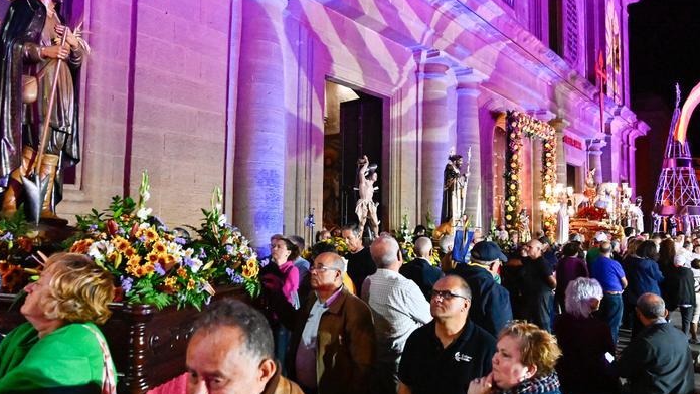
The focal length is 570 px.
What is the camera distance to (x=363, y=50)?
1402cm

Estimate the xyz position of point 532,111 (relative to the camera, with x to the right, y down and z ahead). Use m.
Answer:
(6.90, -3.26, 21.90)

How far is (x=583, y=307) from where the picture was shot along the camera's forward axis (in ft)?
16.4

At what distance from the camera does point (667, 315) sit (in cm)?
518

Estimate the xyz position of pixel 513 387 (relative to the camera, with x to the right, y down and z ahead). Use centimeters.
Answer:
(70, 82, 249)

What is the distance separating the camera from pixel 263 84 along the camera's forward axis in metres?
10.3

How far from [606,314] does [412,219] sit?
23.5ft

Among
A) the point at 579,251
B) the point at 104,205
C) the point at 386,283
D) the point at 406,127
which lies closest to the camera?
the point at 386,283

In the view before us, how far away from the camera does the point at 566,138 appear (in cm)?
2632

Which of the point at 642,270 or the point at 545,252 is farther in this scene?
the point at 545,252

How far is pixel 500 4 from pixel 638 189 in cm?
2834

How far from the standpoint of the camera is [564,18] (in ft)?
83.3

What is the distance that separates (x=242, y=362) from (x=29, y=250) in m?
3.02

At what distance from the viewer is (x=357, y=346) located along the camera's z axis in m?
3.85

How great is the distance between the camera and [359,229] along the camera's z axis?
462 inches

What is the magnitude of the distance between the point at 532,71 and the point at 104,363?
21778 millimetres

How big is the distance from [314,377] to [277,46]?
778 centimetres

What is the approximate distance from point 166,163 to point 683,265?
8673mm

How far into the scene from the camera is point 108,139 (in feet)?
26.3

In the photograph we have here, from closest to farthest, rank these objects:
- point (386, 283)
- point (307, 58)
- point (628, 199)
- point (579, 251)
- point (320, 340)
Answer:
point (320, 340)
point (386, 283)
point (579, 251)
point (307, 58)
point (628, 199)

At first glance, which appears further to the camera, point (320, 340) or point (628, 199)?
point (628, 199)

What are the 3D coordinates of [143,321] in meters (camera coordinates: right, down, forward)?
(-1.19, 0.71, 3.23)

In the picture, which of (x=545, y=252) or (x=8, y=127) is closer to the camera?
(x=8, y=127)
